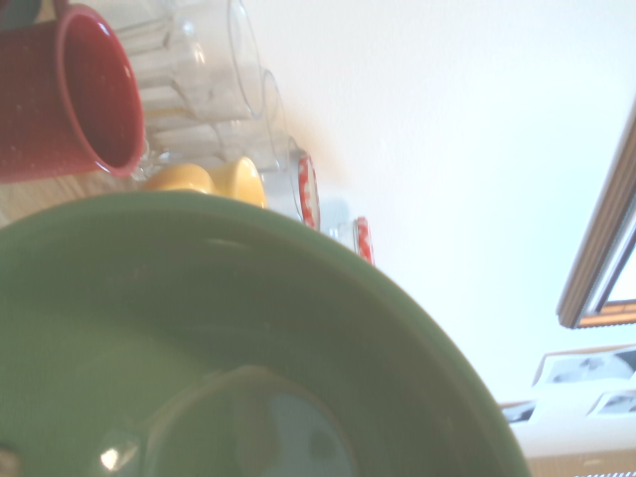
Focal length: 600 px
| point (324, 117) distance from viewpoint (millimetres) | 560 |
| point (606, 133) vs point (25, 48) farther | point (606, 133) |
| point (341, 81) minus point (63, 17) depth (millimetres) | 233 |
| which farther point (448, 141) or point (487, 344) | point (487, 344) |
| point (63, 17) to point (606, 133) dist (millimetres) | 520 |
